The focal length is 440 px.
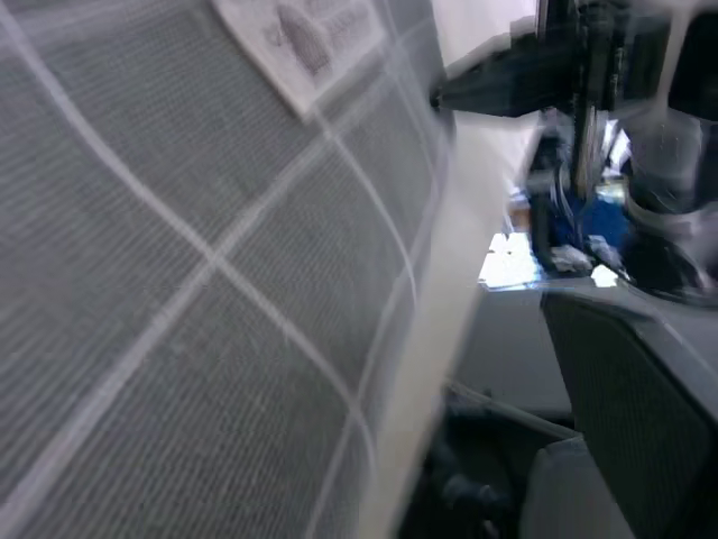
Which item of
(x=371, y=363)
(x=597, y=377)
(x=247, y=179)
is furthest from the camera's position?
(x=371, y=363)

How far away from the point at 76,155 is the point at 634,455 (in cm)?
10.9

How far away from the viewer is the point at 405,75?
0.191m

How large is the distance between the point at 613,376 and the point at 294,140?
97 mm

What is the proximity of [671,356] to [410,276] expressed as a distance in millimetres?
123

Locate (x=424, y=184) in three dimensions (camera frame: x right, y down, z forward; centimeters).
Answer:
(3.0, -3.9, 20.1)

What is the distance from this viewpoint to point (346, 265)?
0.143 metres

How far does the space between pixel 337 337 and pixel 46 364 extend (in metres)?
0.075

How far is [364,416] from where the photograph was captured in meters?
0.144

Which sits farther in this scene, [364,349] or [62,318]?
[364,349]

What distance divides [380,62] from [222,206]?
10.6 centimetres

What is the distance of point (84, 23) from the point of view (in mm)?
81

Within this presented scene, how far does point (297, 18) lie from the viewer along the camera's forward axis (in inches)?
5.10

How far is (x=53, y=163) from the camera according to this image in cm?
8.0

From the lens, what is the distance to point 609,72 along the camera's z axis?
0.636 ft

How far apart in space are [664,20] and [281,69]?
0.545 ft

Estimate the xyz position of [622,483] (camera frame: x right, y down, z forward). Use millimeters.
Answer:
(42, 34, 70)

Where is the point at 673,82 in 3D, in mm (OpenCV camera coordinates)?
(137, -82, 190)

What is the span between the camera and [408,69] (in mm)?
194

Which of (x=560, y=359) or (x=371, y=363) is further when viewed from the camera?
(x=371, y=363)

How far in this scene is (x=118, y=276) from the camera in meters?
0.088

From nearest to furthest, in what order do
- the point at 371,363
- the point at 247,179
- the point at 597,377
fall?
the point at 597,377, the point at 247,179, the point at 371,363
